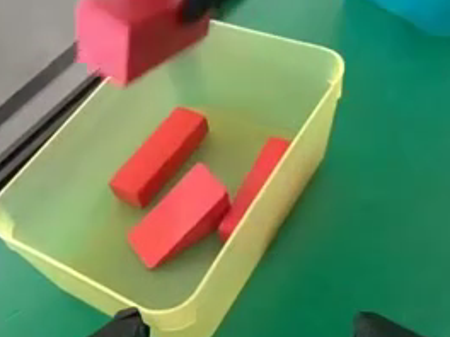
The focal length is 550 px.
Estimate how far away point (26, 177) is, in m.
0.300
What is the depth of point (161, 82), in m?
0.367
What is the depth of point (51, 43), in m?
1.881
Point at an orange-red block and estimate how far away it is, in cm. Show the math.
Location: (133, 34)
Opposite edges: (78, 54), (180, 1)
Size in pixels = √((180 - 78)² + (54 - 1)²) = 115 px
Physical size ≈ 4.9 cm
Depth = focal length × physical size / size in pixels = 550 × 4.9 / 115 = 23.4 cm
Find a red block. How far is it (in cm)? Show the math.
Location: (183, 218)
Opposite edges: (141, 260), (219, 182)
Size in pixels = √((219 - 141)² + (260 - 182)²) = 110 px
Physical size ≈ 6.4 cm
Depth = focal length × physical size / size in pixels = 550 × 6.4 / 110 = 32.0 cm
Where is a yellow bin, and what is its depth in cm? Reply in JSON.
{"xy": [258, 79], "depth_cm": 34.8}
